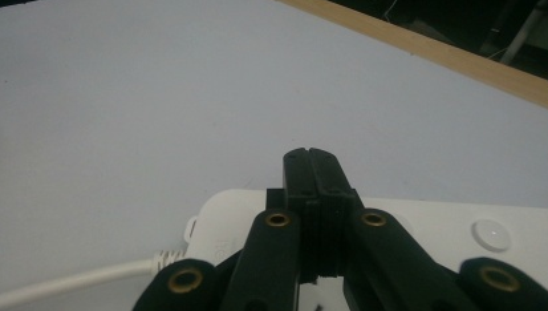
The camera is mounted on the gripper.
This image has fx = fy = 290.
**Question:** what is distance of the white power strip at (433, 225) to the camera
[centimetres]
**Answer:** That's 13.4 centimetres.

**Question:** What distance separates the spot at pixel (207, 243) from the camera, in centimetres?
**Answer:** Looks like 12.5 centimetres.

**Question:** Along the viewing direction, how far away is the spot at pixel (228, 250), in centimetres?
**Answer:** The camera is 12.3 centimetres from the spot at pixel (228, 250).

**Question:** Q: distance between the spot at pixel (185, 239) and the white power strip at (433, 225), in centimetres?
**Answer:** Roughly 12.2 centimetres.

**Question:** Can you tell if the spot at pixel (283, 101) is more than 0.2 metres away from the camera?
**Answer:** yes

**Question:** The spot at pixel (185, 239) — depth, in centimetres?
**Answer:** Roughly 15.0 centimetres from the viewpoint.

